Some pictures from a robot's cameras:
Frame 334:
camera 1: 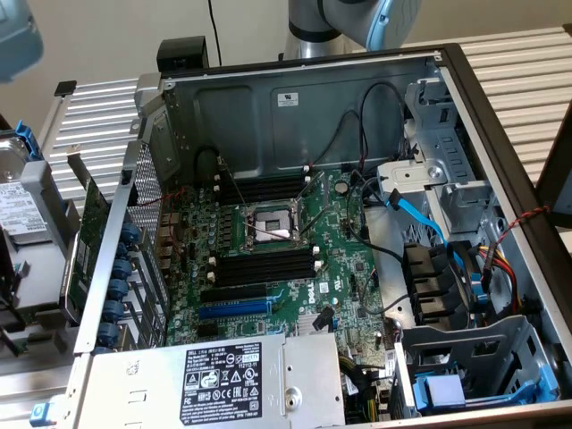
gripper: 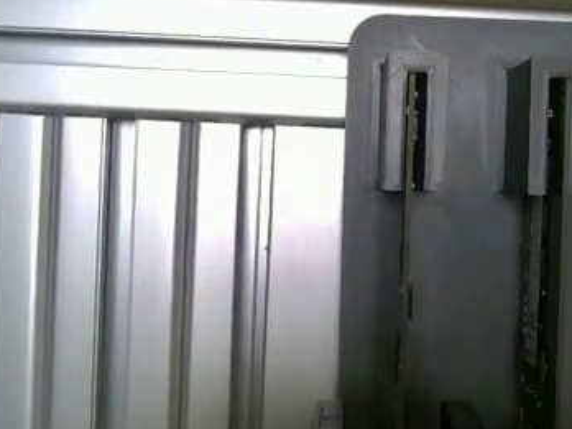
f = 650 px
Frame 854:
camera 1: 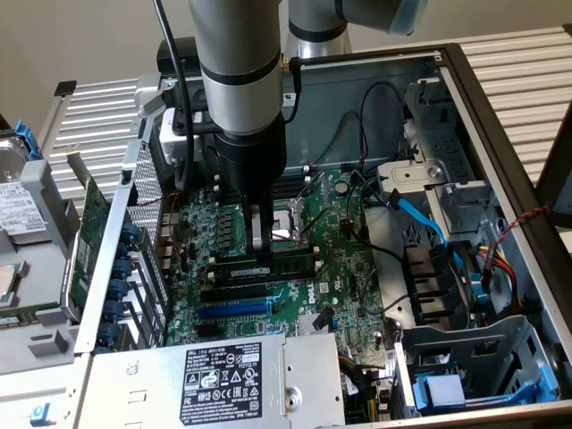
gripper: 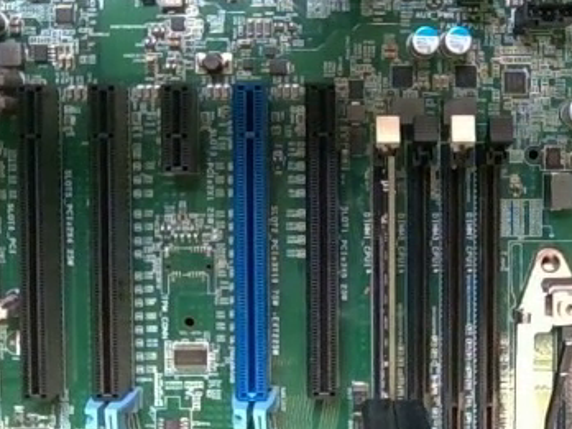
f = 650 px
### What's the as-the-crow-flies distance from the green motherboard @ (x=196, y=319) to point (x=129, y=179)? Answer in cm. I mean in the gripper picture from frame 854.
4.6cm

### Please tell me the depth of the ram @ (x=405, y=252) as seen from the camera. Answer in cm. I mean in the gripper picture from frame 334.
16.9cm

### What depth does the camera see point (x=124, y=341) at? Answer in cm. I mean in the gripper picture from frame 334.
19.8cm

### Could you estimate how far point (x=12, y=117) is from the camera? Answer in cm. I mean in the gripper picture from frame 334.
19.5cm

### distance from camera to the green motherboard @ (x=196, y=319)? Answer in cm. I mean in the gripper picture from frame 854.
19.7cm

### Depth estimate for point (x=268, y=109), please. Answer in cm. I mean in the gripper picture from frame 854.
19.0cm

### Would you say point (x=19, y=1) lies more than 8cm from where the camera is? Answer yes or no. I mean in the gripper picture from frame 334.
Yes

